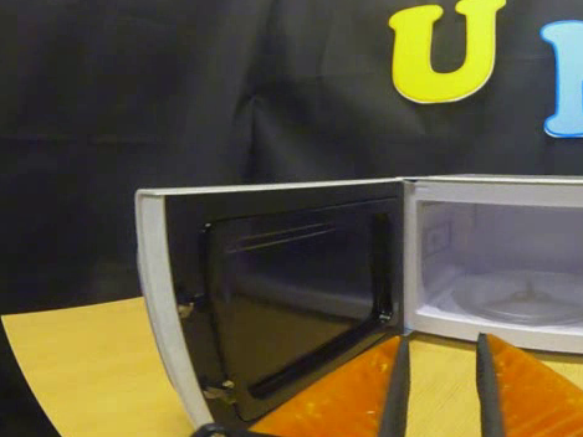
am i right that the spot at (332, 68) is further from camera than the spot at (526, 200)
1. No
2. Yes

2

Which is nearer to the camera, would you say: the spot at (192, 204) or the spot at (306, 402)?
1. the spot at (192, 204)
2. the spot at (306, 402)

2

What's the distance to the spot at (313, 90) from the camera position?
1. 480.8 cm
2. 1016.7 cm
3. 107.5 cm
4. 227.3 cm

3

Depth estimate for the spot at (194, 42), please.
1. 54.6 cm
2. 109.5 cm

2

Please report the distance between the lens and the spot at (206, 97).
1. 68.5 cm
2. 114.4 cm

2

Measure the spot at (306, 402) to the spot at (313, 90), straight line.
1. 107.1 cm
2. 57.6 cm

1

